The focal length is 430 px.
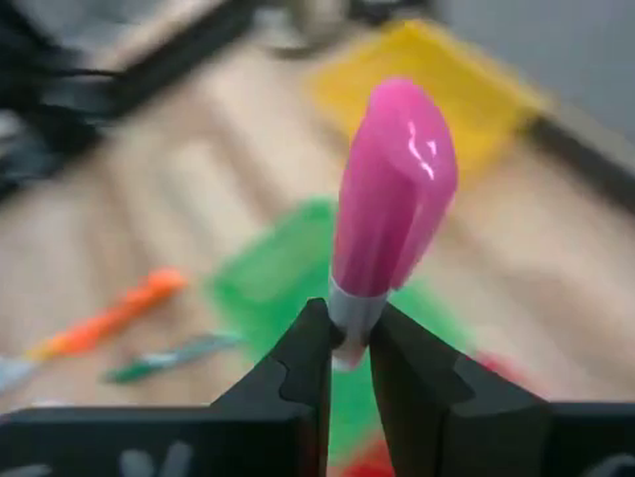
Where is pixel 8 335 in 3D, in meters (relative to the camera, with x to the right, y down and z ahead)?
(-0.310, 0.097, 0.417)

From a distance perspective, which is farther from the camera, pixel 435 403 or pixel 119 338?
pixel 119 338

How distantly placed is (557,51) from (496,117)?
0.495 feet

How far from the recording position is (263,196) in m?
0.413

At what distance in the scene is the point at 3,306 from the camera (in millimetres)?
437

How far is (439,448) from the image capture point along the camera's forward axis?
60mm

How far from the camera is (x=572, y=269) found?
309mm

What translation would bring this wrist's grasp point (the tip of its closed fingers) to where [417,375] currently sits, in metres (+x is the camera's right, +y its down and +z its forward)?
(0.008, 0.003, -0.041)

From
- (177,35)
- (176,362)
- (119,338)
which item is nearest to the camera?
(176,362)

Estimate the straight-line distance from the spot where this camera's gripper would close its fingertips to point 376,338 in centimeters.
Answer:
1.9

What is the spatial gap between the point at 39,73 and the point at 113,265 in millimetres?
240

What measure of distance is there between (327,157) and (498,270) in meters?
0.187

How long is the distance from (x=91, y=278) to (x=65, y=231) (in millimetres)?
82

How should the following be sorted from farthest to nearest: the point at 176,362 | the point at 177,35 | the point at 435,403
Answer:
the point at 177,35
the point at 176,362
the point at 435,403

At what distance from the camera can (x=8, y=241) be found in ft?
1.575

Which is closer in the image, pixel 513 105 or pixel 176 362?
pixel 513 105

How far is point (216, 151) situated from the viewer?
18.03 inches

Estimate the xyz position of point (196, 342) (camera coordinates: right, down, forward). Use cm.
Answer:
(-10.3, 8.8, 36.0)

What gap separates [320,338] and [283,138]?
38.2 centimetres

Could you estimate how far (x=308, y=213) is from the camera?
328 millimetres

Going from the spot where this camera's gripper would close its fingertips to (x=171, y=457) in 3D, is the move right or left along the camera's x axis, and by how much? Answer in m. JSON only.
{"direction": "left", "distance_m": 0.020}

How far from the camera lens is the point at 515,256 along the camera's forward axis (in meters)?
0.324

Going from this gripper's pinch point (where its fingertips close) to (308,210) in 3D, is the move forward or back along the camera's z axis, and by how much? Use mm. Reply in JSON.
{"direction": "forward", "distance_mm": 216}

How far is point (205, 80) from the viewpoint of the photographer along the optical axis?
1.700 feet

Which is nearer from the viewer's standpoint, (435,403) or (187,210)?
(435,403)

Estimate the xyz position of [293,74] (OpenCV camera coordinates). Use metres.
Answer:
(-0.028, -0.183, 0.480)

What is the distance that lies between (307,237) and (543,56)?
307 millimetres
